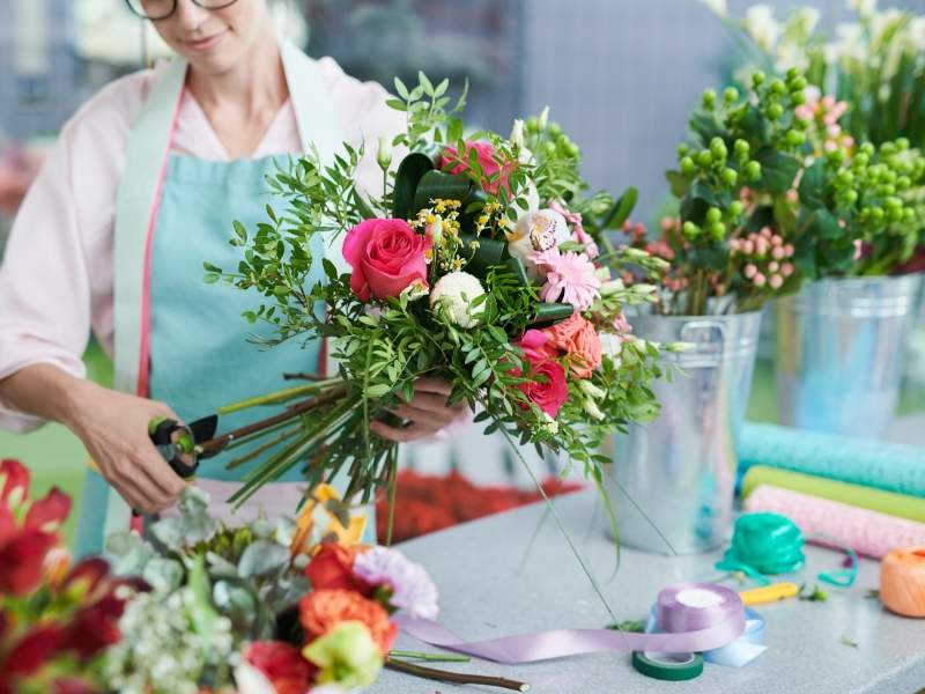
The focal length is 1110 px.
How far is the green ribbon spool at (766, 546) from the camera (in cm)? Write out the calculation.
Opposite edges: (716, 562), (805, 562)
True size: about 11.4 cm
Size in pixels = 805 - 716 = 89 px
Depth = focal length * true size / size in pixels = 1110 * 11.4 / 89 = 142.2 cm
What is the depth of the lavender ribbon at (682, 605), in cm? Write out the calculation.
Opposite edges: (406, 634), (738, 594)
True size: about 34.7 cm
Size in pixels = sqrt((738 - 406)^2 + (634 - 594)^2) = 334 px
Depth = focal length * true size / size in pixels = 1110 * 34.7 / 334 = 115.3 cm
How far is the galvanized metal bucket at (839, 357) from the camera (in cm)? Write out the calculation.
Opposite edges: (850, 278), (850, 436)
True size: about 27.0 cm
Size in pixels = 436 - 278 = 158 px
Depth = focal length * true size / size in pixels = 1110 * 27.0 / 158 = 189.7 cm
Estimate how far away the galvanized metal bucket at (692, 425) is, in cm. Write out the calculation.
Opposite edges: (701, 315), (666, 555)
True size: about 32.6 cm
Size in pixels = sqrt((701 - 666)^2 + (555 - 315)^2) = 243 px
Depth = focal length * true size / size in pixels = 1110 * 32.6 / 243 = 148.9 cm
